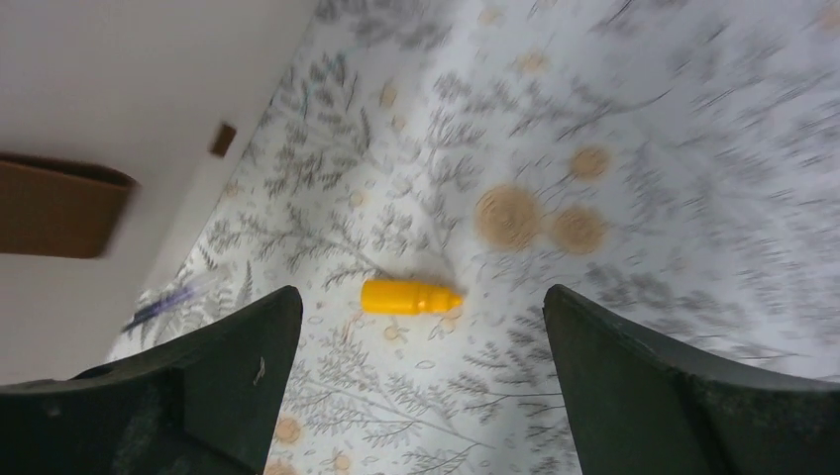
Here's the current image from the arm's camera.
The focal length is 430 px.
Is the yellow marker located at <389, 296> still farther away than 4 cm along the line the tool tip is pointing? yes
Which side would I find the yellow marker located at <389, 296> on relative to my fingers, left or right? The answer is left.
